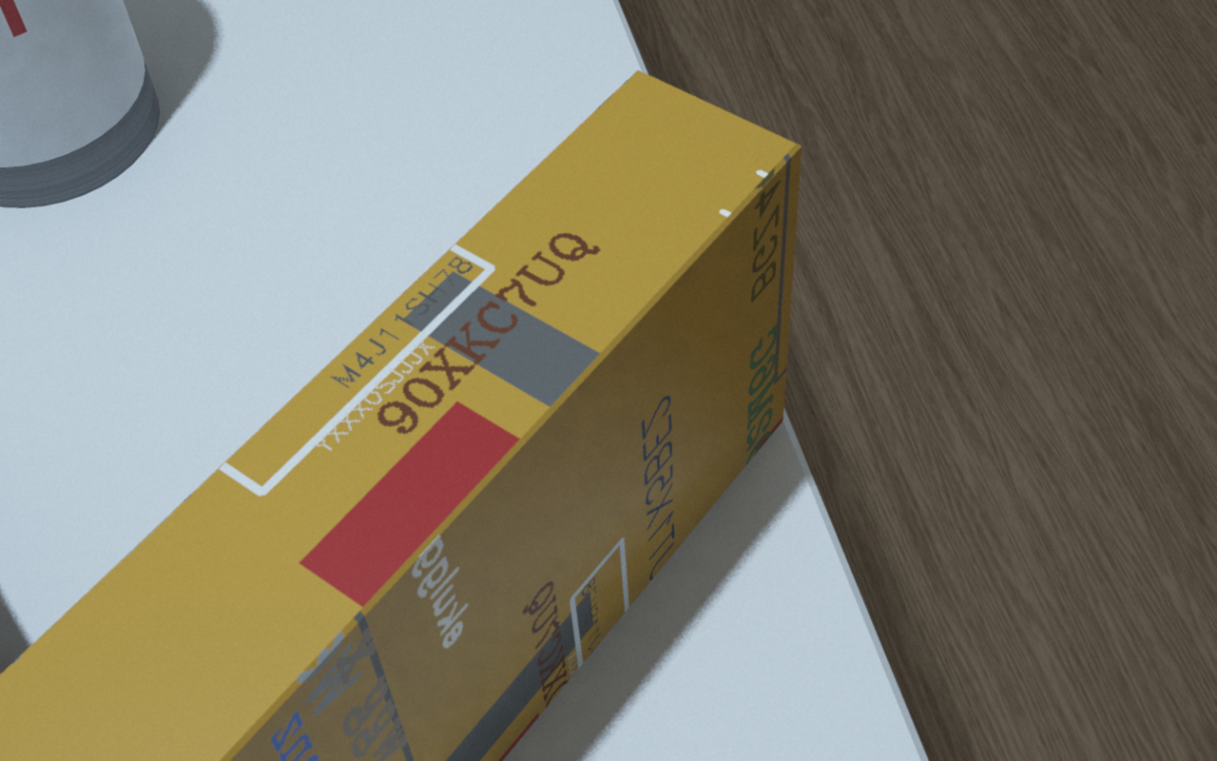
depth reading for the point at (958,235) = 138.4 cm
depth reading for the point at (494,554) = 26.6 cm
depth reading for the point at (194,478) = 36.2 cm
